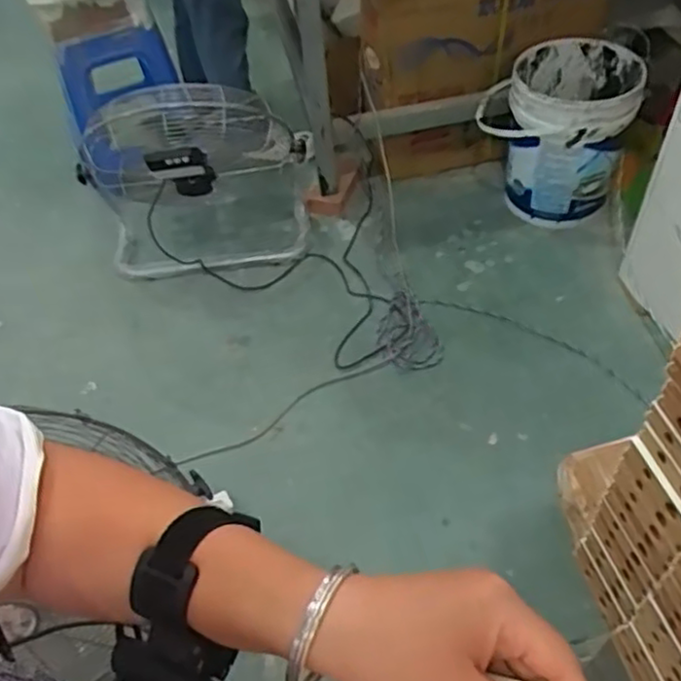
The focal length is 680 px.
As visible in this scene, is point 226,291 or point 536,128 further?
point 226,291

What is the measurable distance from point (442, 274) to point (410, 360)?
283mm

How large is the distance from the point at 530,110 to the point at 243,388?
92.7 cm

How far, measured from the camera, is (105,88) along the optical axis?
214.0cm

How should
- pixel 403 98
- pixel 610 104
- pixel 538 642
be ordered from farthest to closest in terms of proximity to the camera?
1. pixel 403 98
2. pixel 610 104
3. pixel 538 642

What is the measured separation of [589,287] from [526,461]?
0.489 metres

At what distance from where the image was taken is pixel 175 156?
146.6 centimetres

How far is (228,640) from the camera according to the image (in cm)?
31.7

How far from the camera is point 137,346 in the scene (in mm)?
1674

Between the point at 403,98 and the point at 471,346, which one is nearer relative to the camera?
the point at 471,346

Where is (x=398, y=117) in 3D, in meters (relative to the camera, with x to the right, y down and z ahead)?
(0.152, -0.585, 1.777)

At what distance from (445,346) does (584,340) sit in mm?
314

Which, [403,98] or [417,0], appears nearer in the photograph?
[417,0]

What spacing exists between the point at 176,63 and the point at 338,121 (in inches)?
26.10

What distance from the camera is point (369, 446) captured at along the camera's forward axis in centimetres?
145.1

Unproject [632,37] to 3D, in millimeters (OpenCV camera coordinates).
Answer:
(805, -834, 1866)

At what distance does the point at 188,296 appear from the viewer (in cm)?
177.6

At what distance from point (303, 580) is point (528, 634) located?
9.7 cm

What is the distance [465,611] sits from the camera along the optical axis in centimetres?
27.4

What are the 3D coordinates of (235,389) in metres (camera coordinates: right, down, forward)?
(-0.245, 0.115, 1.587)

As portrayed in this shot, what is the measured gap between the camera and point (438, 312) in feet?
5.423

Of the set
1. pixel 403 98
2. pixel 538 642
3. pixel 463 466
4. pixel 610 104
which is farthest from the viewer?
pixel 403 98

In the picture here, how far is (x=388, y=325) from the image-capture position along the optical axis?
5.348ft
